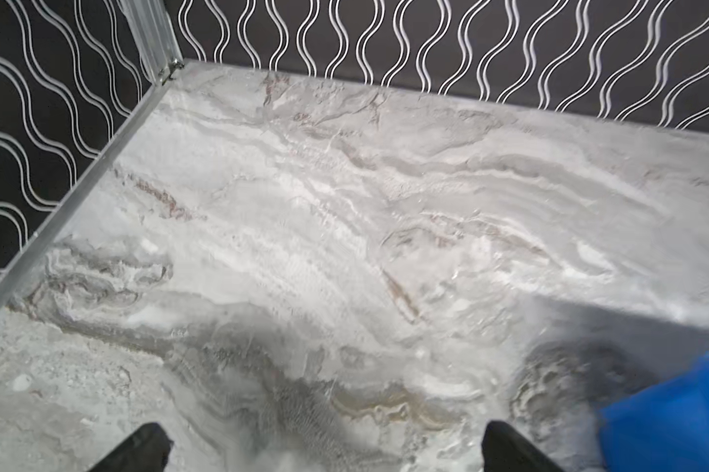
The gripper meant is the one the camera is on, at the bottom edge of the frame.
Moving straight along its axis, the tool tip reaches the level of the shallow blue plastic bin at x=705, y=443 after 0.03 m.
Horizontally, the shallow blue plastic bin is offset from the gripper to the right.
